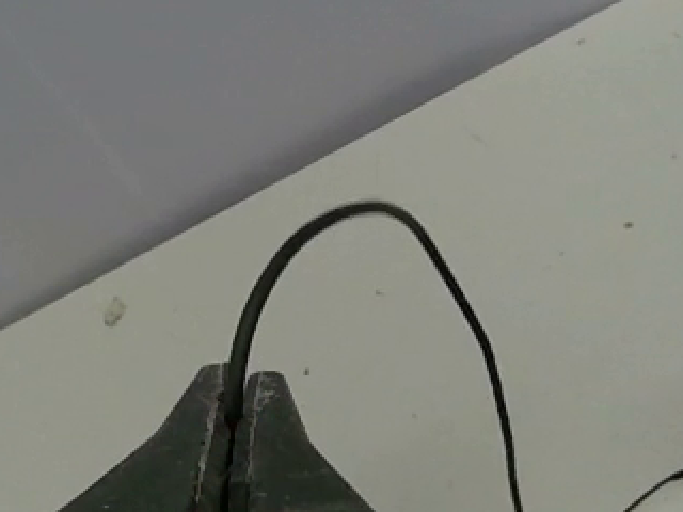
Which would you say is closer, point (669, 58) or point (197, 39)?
point (197, 39)

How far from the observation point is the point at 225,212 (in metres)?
0.832

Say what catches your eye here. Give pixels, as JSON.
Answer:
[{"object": "thin black cord", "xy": [346, 214]}]

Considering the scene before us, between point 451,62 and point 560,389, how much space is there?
0.338 metres

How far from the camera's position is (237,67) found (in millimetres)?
725

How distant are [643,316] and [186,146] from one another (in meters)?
0.415

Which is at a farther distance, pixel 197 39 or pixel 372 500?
pixel 197 39

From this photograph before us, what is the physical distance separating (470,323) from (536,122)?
0.672ft

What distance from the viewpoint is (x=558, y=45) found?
807 millimetres

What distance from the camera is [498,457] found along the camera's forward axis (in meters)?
0.623

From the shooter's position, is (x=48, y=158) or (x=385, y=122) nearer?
(x=48, y=158)

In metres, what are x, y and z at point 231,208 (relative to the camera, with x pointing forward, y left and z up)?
(0.834, 0.110, 0.047)

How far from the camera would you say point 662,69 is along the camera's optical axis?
75.6 centimetres

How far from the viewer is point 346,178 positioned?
2.643 feet

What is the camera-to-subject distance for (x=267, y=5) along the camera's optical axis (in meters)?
0.691

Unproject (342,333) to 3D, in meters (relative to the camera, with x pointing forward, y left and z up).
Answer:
(0.719, 0.000, -0.067)

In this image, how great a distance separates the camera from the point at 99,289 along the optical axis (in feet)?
2.733

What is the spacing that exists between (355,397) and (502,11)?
14.91 inches
